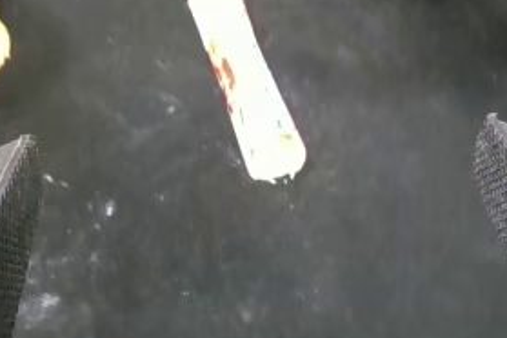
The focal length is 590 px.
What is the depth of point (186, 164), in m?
0.319
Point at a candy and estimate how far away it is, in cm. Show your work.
Position in the image: (246, 79)
Edge pixels: (221, 88), (269, 71)
Size in the image = √((269 - 221)² + (88 - 71)²) = 51 px
Physical size ≈ 2.9 cm
Distance from the camera = focal length × physical size / size in the image = 590 × 2.9 / 51 = 33.5 cm
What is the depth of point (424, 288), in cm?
30.3
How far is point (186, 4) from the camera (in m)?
0.371
